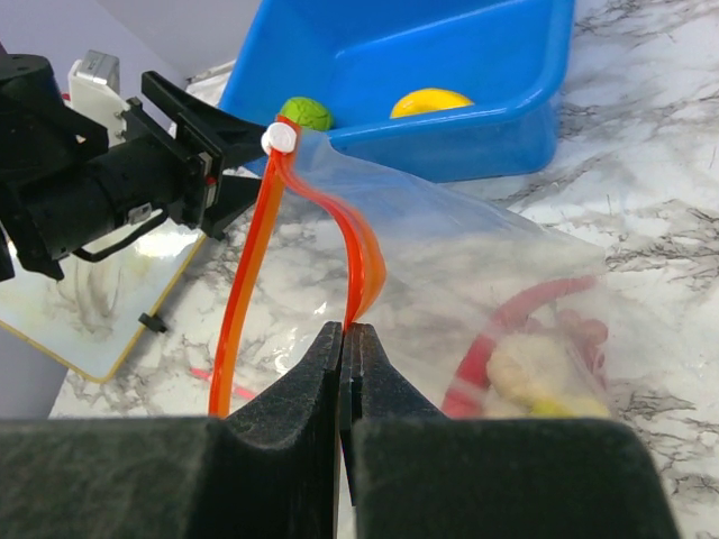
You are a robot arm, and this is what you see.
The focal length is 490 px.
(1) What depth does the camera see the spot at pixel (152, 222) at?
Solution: Around 400 mm.
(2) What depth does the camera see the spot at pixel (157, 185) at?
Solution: Around 372 mm.
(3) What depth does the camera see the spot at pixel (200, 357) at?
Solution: Around 606 mm.
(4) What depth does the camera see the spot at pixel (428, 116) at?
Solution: Around 390 mm.
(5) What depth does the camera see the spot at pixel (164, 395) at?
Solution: Around 613 mm.
